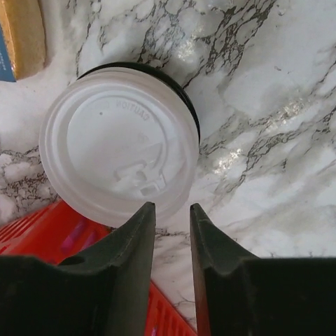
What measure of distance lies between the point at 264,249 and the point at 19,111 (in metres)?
0.234

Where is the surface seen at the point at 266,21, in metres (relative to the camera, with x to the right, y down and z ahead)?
(0.056, -0.083, 0.152)

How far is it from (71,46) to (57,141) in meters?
0.065

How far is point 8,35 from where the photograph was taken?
0.510 ft

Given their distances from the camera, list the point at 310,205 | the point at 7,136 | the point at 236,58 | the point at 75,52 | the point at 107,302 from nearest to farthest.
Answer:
the point at 107,302 → the point at 236,58 → the point at 75,52 → the point at 310,205 → the point at 7,136

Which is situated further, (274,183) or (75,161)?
(274,183)

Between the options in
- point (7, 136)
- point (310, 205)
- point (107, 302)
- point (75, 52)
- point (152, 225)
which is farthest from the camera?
point (7, 136)

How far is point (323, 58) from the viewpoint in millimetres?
154

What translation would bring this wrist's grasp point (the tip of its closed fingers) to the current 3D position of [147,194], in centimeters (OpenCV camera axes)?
(-1.6, -0.2, 3.6)

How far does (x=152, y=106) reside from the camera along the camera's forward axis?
15.2cm

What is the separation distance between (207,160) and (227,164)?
0.015m

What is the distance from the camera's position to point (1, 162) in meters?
0.251

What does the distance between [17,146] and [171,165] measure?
148mm

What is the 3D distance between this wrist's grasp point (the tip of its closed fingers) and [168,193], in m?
0.029

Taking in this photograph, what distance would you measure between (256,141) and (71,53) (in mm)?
139

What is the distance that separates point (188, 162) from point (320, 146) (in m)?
0.094

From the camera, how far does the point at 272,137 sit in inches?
7.29

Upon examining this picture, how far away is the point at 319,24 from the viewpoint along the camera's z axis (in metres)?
0.146

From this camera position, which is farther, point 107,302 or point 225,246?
point 225,246

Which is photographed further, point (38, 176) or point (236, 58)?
point (38, 176)

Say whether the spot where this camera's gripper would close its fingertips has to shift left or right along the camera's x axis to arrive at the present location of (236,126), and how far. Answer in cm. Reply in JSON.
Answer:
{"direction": "right", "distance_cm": 4.5}

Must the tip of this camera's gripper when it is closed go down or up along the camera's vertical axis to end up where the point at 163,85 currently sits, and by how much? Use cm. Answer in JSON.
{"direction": "up", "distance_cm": 6.5}

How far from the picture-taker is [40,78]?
0.200 metres

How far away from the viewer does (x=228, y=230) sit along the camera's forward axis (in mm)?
236

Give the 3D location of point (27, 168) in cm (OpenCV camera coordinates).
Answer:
(-12.4, 0.1, 24.9)

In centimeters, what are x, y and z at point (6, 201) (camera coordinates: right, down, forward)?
(-15.9, 3.3, 27.7)

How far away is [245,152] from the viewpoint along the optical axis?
19.5 cm
